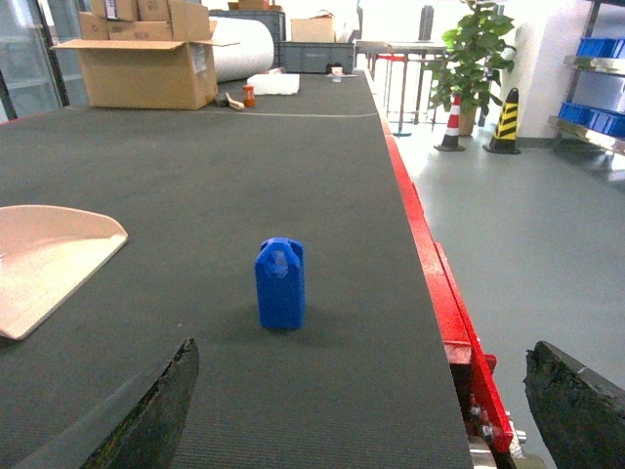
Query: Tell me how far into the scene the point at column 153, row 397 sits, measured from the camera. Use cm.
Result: Looks like 7.9 centimetres.
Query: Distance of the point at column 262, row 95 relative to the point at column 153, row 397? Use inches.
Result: Straight line: 79.9 inches.
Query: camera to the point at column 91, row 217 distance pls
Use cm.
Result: The camera is 59.0 centimetres from the point at column 91, row 217.
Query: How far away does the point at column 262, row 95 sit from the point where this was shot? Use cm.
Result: Around 193.9 centimetres.
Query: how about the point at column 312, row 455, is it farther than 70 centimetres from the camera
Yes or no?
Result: no
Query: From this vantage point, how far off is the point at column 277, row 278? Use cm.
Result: It's roughly 39.4 centimetres from the lens.
